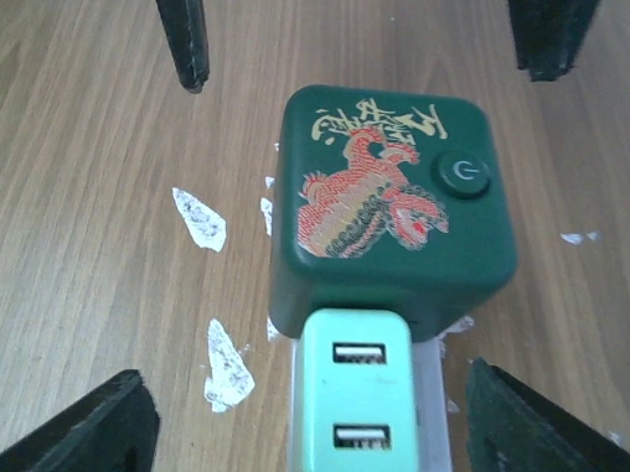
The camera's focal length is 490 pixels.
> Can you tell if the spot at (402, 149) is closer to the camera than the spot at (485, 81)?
yes
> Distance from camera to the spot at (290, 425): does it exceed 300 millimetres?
no
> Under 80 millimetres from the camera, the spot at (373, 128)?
no
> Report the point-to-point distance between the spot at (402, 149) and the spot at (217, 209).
112 millimetres
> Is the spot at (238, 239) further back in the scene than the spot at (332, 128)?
yes
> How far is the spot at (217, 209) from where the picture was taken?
212 millimetres
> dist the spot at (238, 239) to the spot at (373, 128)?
101 millimetres
